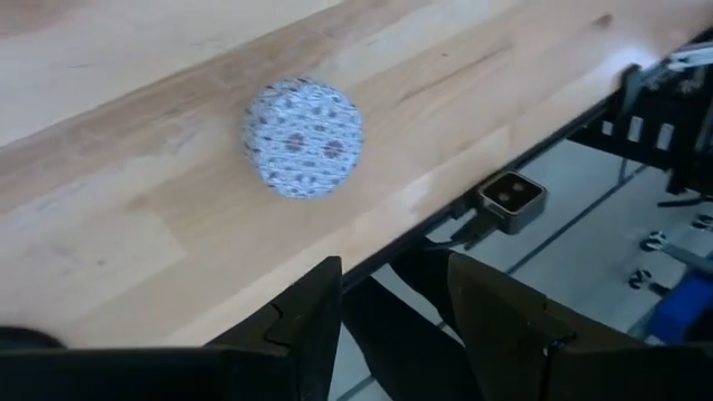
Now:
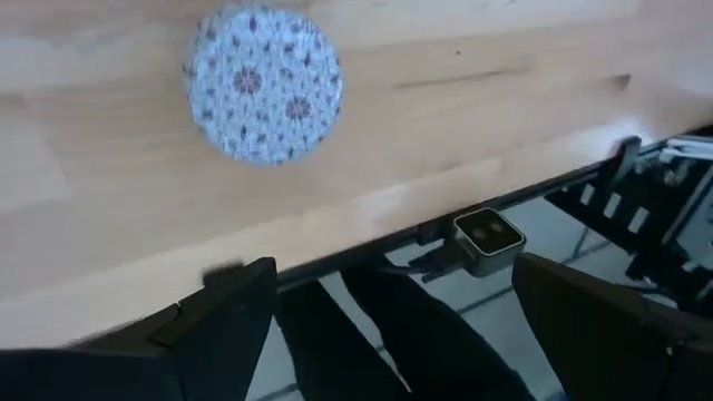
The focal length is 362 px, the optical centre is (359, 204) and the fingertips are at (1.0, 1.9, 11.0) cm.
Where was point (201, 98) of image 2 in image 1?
[266, 166]
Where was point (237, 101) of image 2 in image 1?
[291, 159]
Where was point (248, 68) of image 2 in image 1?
[293, 134]
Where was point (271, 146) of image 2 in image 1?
[320, 182]
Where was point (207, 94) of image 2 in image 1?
[270, 161]
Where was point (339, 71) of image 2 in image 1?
[356, 113]
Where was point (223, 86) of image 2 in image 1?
[278, 152]
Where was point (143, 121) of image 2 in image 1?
[221, 189]
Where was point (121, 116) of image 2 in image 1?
[207, 190]
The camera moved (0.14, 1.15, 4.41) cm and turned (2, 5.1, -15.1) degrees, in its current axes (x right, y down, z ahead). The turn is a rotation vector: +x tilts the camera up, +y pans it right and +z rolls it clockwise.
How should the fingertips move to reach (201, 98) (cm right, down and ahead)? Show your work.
Match in image 1: (266, 166)
Lens distortion: small
Without the rotation = (266, 166) rotated by (-2, -5.1, 15.1) degrees = (244, 150)
Disparity in y = 150 - 98 = 52 px
Pixels from centre = 150 - 204 = -54 px
Depth = (focal length * move down - pixels from centre * move ahead) / disparity = (362 * 1.15 - (-54) * 4.41) / 52 = (416.3 - (-238.14)) / 52 = 654.44 / 52 = 12.6 cm
Right of the camera = (x - centre x) * depth / focal length = (201 - 359) * 12.6 / 362 = -5.5 cm
Down from the camera = (y - centre y) * depth / focal length = (98 - 204) * 12.6 / 362 = -3.7 cm
Offset = (right, down, depth) - fingertips = (-5.5, -3.7, 12.6) - (1.0, 1.9, 11.0) = (-6.5, -5.6, 1.6) cm
Would closing now pinch that exact spot? no
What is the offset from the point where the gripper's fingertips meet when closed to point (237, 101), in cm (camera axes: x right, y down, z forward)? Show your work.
Match in image 1: (291, 159)
Lens distortion: small
Without the rotation = (291, 159) rotated by (-2, -5.1, 15.1) degrees = (271, 150)
Disparity in y = 150 - 101 = 49 px
Pixels from centre = 150 - 204 = -54 px
Depth = (focal length * move down - pixels from centre * move ahead) / disparity = (362 * 1.15 - (-54) * 4.41) / 49 = (416.3 - (-238.14)) / 49 = 654.44 / 49 = 13.4 cm
Right of the camera = (x - centre x) * depth / focal length = (237 - 359) * 13.4 / 362 = -4.5 cm
Down from the camera = (y - centre y) * depth / focal length = (101 - 204) * 13.4 / 362 = -3.8 cm
Offset = (right, down, depth) - fingertips = (-4.5, -3.8, 13.4) - (1.0, 1.9, 11.0) = (-5.5, -5.7, 2.4) cm
Would closing now pinch that exact spot? no
